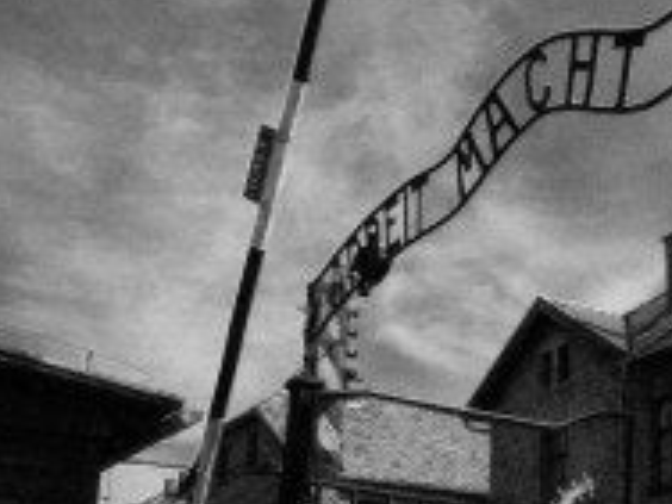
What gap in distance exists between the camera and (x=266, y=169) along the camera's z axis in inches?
281

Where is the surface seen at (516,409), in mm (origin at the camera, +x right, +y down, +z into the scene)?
(4373, 3789, 28848)

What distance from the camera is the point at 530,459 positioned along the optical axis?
1100 inches

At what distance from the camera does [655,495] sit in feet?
76.1

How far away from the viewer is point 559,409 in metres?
26.5

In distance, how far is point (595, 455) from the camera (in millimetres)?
25171

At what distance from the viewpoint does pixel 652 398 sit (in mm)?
23951

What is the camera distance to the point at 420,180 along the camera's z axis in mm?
8256

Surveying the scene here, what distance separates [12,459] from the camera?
10.0 metres

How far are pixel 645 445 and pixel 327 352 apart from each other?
1529cm

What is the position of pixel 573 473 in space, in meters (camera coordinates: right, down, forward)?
(5.20, 4.84, 25.97)

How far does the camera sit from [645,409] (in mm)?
23972

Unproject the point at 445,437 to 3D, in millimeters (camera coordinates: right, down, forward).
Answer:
(3203, 5365, 34870)
